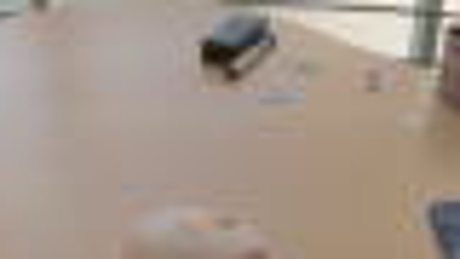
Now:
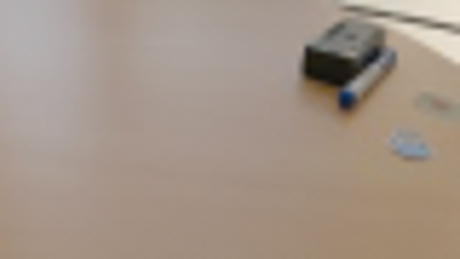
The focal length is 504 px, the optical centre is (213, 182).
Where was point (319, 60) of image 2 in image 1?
[210, 48]
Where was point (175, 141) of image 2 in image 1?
[114, 113]
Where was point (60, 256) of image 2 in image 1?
[48, 182]
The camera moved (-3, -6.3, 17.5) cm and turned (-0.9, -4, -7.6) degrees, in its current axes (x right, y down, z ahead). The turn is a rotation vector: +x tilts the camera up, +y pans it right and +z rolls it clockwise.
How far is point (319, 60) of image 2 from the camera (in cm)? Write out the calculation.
Match in image 1: (210, 48)
Lens distortion: small
Without the rotation = (210, 48) rotated by (0.9, 4, 7.6) degrees = (264, 42)
Parallax in x = 264 - 319 = -55 px
Pixels from centre = 264 - 213 = 51 px
Depth = (focal length × move right - pixels from centre × move ahead) / parallax = (504 × (-3) - 51 × 17.5) / (-55) = (-1512 - 892.5) / (-55) = -2404.5 / (-55) = 43.7 cm
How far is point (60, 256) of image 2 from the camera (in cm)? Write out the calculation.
Match in image 1: (48, 182)
Lens distortion: too large to triangulate
Estimated depth ≈ 25.7 cm
